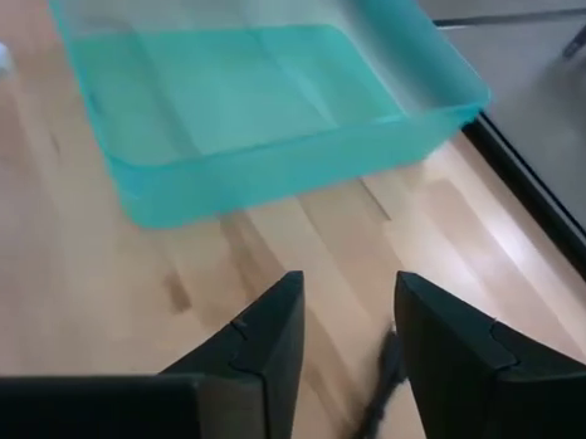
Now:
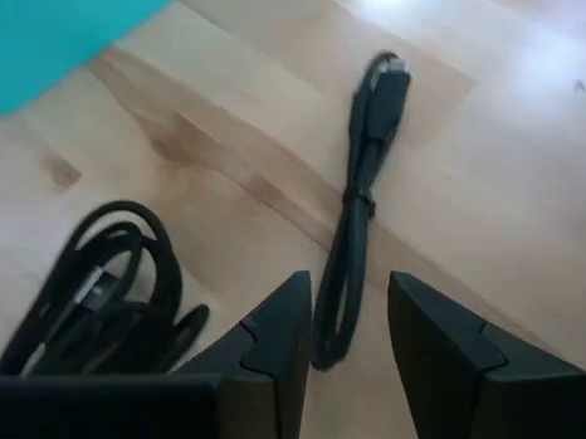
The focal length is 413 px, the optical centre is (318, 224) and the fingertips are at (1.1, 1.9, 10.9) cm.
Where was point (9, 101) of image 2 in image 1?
[162, 223]
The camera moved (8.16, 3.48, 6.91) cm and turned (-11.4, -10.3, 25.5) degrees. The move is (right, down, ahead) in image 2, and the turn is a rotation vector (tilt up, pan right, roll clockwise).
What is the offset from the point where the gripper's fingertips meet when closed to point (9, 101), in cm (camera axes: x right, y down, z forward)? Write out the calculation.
Same point in image 1: (162, 223)
Lens distortion: small
Corrected for the turn = (162, 223) rotated by (11.4, 10.3, -25.5) degrees = (236, 193)
Shift in x = 236 - 9 = 227 px
Pixels from centre = 236 - 318 = -82 px
Depth = (focal length · move right - pixels from centre · move ahead) / shift = (413 · 8.16 - (-82) · 6.91) / 227 = (3370.08 - (-566.62)) / 227 = 3936.7 / 227 = 17.3 cm
Right of the camera ≈ -13.1 cm
Down from the camera ≈ -5.3 cm
Offset = (right, down, depth) - fingertips = (-13.1, -5.3, 17.3) - (1.1, 1.9, 10.9) = (-14.2, -7.2, 6.4) cm
Between the fingers? no
